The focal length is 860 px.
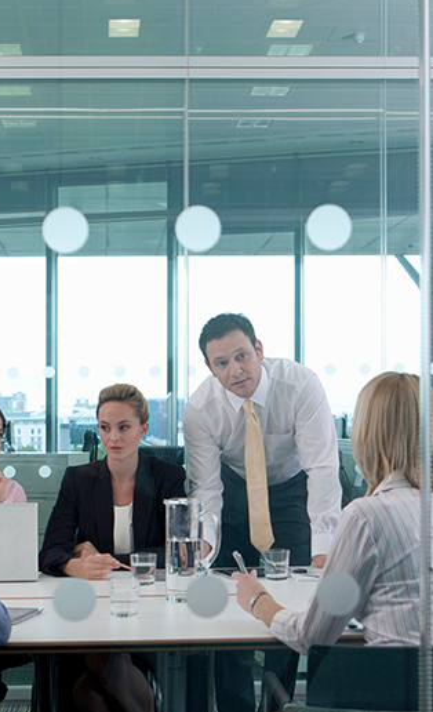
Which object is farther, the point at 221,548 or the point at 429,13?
the point at 221,548

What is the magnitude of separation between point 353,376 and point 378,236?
33cm

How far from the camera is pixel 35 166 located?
2.22 meters

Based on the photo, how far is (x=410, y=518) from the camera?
1790mm

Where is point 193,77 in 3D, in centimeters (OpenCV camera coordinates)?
(-6, -69, 222)

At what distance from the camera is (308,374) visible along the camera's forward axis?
7.07 ft

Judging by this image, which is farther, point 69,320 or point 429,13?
point 69,320

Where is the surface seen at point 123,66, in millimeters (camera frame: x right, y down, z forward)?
(-236, -721, 2219)

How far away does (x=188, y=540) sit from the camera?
2349mm

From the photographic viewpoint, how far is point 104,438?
2452 mm

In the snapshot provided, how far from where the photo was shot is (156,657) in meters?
2.20

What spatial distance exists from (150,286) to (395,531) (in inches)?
36.1

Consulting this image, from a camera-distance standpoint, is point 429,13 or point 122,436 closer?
point 429,13

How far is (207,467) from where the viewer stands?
2.36 metres

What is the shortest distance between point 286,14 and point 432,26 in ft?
1.45

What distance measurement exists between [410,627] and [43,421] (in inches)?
43.5

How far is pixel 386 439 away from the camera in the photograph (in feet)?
6.20

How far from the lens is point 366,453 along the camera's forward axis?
194 cm

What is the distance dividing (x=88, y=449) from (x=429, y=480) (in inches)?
43.0

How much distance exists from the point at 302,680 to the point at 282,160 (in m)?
1.27

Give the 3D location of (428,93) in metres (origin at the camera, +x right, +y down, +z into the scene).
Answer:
(0.44, -0.54, 1.83)
